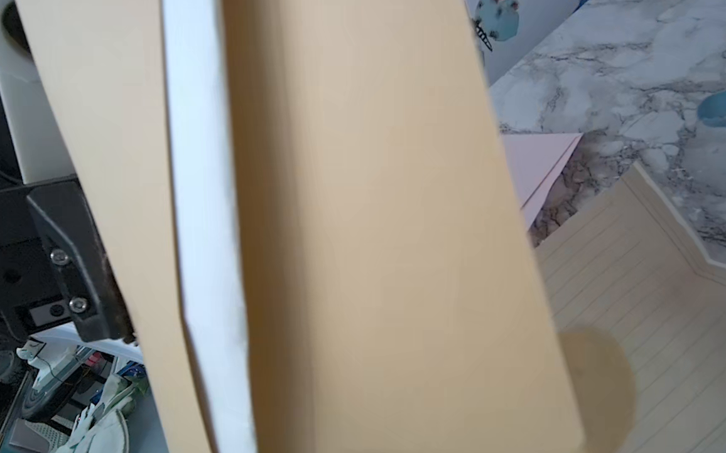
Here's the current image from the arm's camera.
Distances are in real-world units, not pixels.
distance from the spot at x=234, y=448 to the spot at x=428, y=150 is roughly 3.5 in
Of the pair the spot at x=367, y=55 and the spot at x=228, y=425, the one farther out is the spot at x=228, y=425.
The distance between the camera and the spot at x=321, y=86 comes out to 2.8 in.
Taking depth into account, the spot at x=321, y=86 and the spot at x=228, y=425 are 3.3 in apart.
